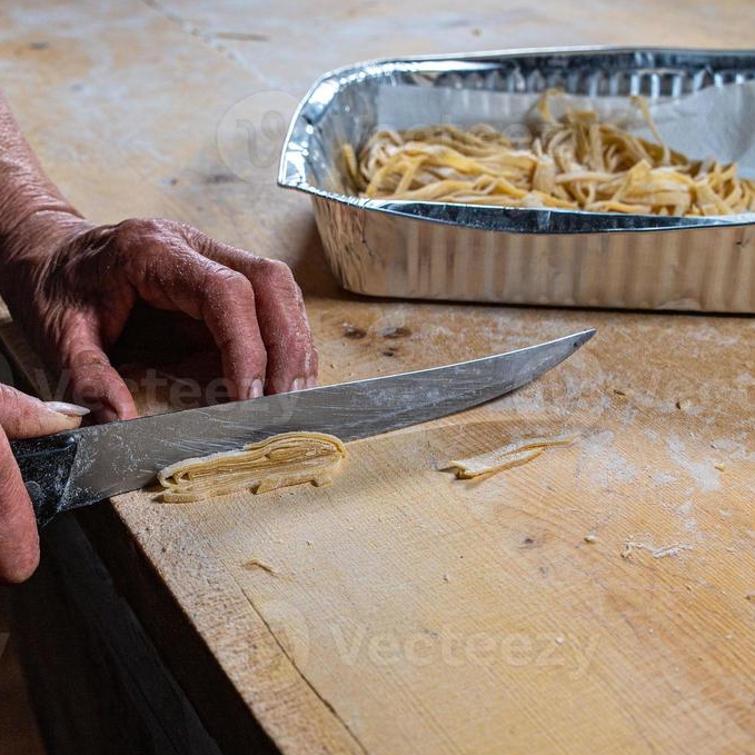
The z-distance from the camera to the aluminum foil tray is 659 mm.
From where the picture was taken, the chef's knife is about 591 mm away.
From the viewpoint of this photo, point 709,426 is 610 mm away.
The photo places point 336,407 at a depth of 597 mm.
In camera coordinates, point 149,473 has a depth of 590 mm.
The distance from the camera to point 711,543 is 553 mm.
The chef's knife at 259,418 lies at a distance from point 709,426 of about 165 mm.
The segment joining the aluminum foil tray at 634,245 and point 711,543 has a length of 153 mm.
